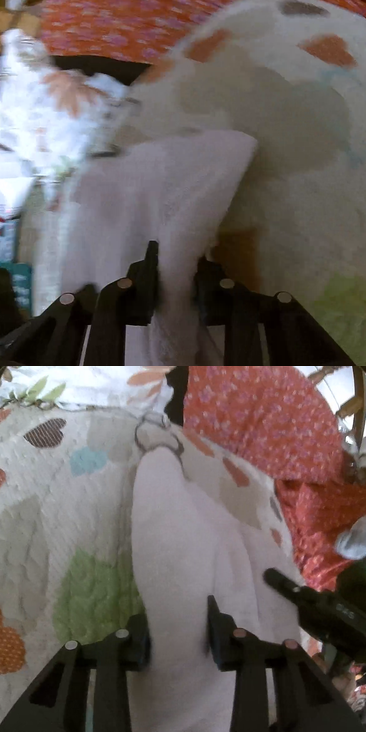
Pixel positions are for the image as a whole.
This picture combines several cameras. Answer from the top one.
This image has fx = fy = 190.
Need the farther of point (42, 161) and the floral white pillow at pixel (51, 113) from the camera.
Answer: point (42, 161)
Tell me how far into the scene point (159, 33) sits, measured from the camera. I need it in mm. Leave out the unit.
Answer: 329
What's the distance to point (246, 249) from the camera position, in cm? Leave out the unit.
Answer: 12.4
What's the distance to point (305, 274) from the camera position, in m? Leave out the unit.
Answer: 0.091
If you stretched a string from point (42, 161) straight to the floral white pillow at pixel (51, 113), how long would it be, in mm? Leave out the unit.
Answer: 173
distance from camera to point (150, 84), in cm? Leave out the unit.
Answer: 31.2
